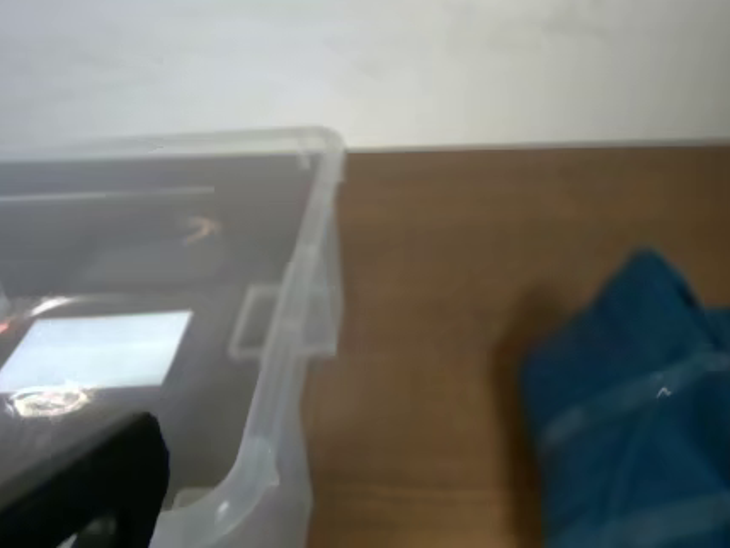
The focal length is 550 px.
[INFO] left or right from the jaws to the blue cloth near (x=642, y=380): right
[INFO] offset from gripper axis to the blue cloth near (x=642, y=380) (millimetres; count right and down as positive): (102, 99)
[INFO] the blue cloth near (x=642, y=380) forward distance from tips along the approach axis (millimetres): 140
